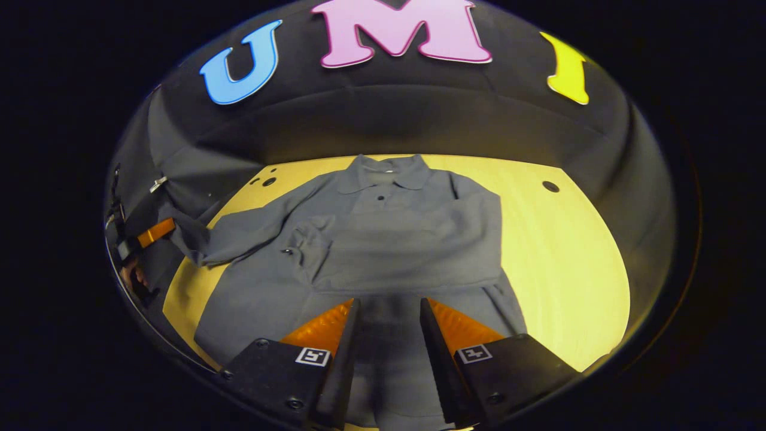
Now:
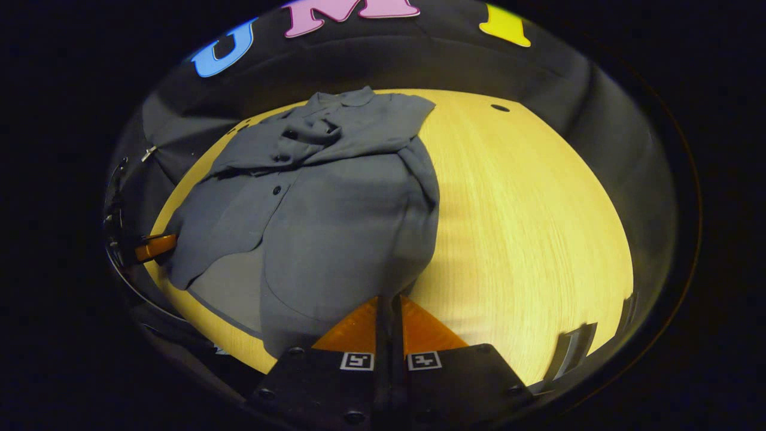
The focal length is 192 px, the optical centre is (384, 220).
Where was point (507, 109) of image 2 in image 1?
[557, 187]
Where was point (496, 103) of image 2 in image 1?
[546, 178]
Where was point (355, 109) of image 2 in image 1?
[412, 193]
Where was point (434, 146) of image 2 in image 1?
[512, 273]
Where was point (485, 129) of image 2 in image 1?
[547, 233]
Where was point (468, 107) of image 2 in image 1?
[526, 192]
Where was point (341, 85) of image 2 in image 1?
[385, 146]
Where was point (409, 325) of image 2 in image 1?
on the gripper
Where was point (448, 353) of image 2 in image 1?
on the gripper
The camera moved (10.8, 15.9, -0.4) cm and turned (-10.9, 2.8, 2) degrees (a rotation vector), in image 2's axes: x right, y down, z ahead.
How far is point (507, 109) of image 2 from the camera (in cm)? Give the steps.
Same point in image 1: (557, 187)
Lens distortion: too large to triangulate
Estimated depth ≈ 36.0 cm
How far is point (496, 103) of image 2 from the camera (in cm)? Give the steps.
Same point in image 1: (546, 178)
Lens distortion: too large to triangulate
Estimated depth ≈ 38.8 cm
